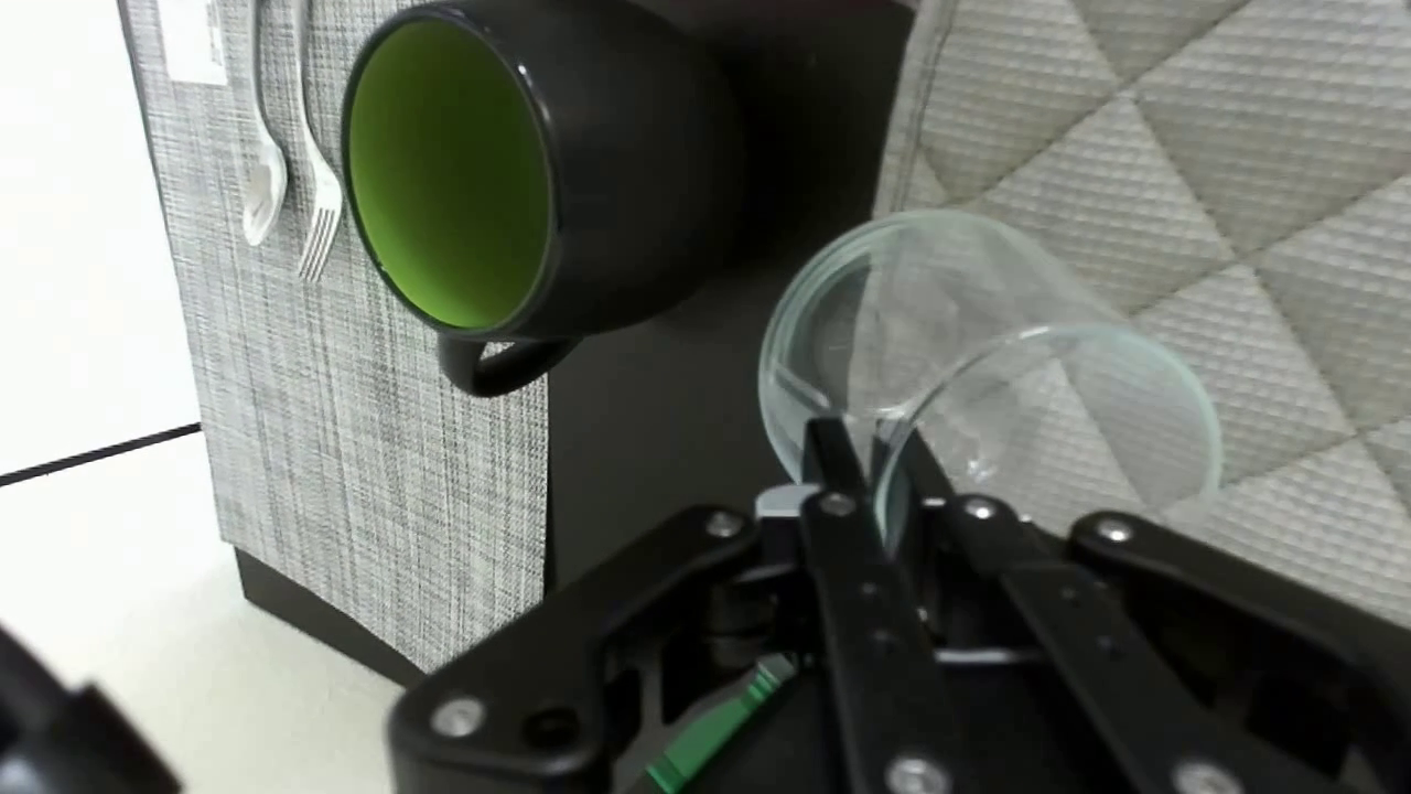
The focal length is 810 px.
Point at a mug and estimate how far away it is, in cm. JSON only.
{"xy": [594, 175], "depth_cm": 20.4}
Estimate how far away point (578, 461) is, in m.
0.379
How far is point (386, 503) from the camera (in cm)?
48.0
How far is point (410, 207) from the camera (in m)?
0.247
